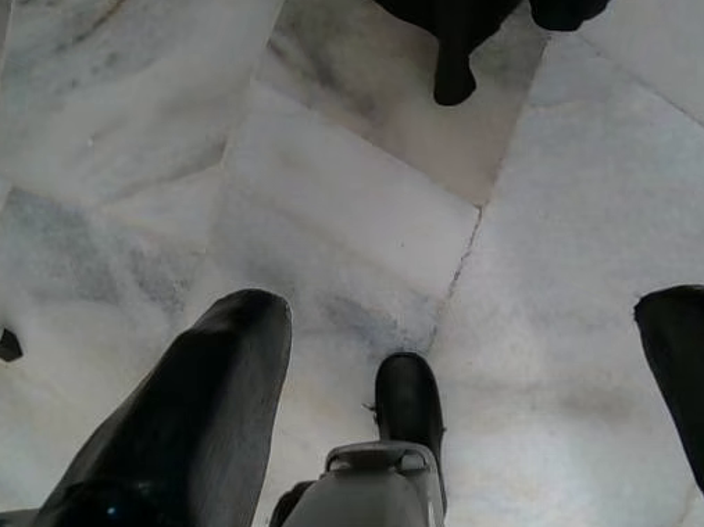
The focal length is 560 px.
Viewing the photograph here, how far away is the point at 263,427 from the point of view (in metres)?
0.09

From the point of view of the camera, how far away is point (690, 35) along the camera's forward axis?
24.02 inches

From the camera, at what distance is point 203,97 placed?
686 millimetres

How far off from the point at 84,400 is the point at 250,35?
1.591 ft

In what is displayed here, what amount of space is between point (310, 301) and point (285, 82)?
0.26 m

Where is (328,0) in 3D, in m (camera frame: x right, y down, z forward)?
(-0.028, -0.314, 0.665)

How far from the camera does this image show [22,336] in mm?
712

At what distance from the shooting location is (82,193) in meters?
0.71

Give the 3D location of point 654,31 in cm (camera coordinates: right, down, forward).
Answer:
(34.6, -26.6, 61.5)

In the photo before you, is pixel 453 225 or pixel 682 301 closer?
pixel 682 301

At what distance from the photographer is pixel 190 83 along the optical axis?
27.12 inches

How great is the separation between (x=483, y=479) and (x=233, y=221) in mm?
413

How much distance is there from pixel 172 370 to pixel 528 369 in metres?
0.60

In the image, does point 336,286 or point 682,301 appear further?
point 336,286

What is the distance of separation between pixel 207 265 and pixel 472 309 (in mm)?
316

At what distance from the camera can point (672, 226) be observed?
1.987 ft

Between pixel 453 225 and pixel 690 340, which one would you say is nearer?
pixel 690 340

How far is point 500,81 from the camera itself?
2.079 ft

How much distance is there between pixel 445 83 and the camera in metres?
0.62

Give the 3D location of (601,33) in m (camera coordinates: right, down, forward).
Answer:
(0.287, -0.264, 0.621)

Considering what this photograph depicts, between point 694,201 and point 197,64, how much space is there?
0.60 metres
